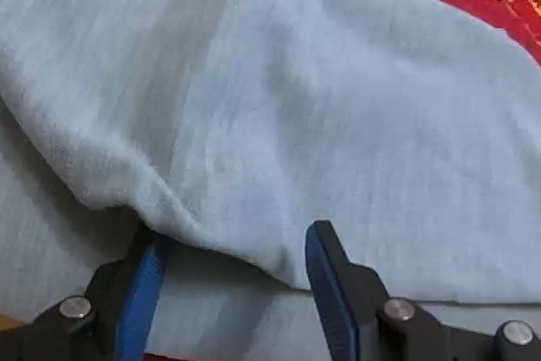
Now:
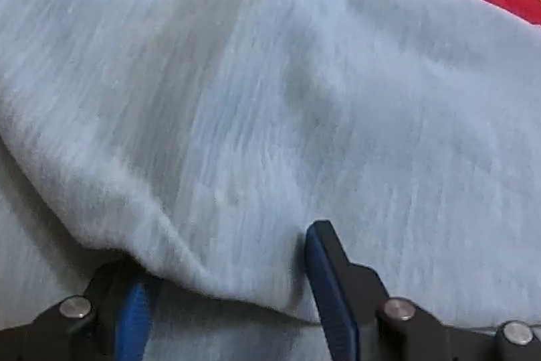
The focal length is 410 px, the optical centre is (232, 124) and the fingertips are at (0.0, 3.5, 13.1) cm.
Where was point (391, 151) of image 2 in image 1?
[359, 138]
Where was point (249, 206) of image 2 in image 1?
[235, 175]
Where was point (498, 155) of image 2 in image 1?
[458, 147]
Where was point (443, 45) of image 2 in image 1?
[410, 45]
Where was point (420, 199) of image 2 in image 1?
[384, 182]
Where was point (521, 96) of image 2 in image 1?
[483, 94]
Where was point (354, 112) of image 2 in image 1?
[327, 101]
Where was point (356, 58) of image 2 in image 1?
[329, 54]
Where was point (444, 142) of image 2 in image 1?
[408, 133]
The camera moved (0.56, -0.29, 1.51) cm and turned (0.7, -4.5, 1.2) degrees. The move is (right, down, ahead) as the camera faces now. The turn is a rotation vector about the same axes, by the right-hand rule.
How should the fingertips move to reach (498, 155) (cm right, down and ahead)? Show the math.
Match in image 1: (458, 147)
Lens distortion: too large to triangulate
Depth ≈ 16.1 cm
Right of the camera ≈ 12.3 cm
Down from the camera ≈ 1.5 cm
Offset = (right, down, depth) - fingertips = (12.3, 1.5, 16.1) - (0.0, 3.5, 13.1) = (12.3, -2.0, 3.0) cm
Between the fingers? no
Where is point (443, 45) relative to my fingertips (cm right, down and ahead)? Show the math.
Match in image 1: (410, 45)
Lens distortion: too large to triangulate
Depth ≈ 17.3 cm
Right of the camera ≈ 9.9 cm
Down from the camera ≈ -3.7 cm
Offset = (right, down, depth) - fingertips = (9.9, -3.7, 17.3) - (0.0, 3.5, 13.1) = (9.9, -7.2, 4.2) cm
Between the fingers? no
